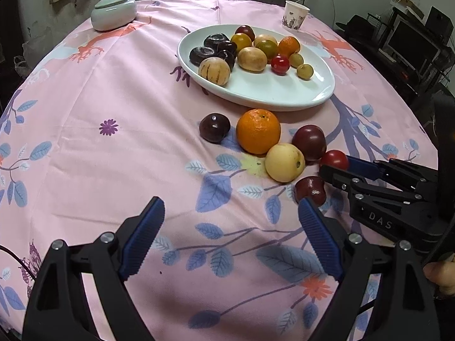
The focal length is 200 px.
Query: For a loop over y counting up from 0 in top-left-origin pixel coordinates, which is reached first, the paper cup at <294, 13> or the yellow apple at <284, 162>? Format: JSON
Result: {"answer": "the paper cup"}
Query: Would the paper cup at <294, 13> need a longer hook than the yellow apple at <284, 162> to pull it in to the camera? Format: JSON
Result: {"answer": "yes"}
